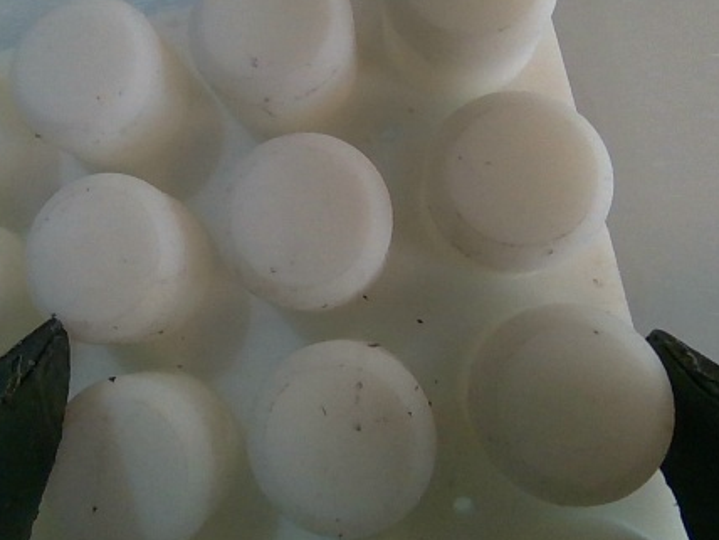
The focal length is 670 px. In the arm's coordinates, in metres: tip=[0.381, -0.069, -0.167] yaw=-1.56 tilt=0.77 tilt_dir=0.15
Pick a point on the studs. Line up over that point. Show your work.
Studs: pixel (304, 219)
Where the gripper would land: (348, 358)
Gap right in the image ≈ -0.006 m
Gap up in the image ≈ 0.019 m
Image right, in the arm's axes = (cos(yaw), sin(yaw)) = (cos(-1.56), sin(-1.56)) = (0.011, -1.000)
Image up, in the arm's axes = (-sin(yaw), cos(yaw)) = (1.000, 0.011)
Move = gap right × image right + gap up × image up = -0.006 × (0.011, -1.000) + 0.019 × (1.000, 0.011) = (0.019, 0.006) m
New position = tip + move = (0.381, -0.069) + (0.019, 0.006) = (0.400, -0.063) m
Length of the move = √(0.019² + 0.006²) = 0.01992 m
Lined up to begin with (within 0.02 m)? 0.01992 < 0.02, so yes
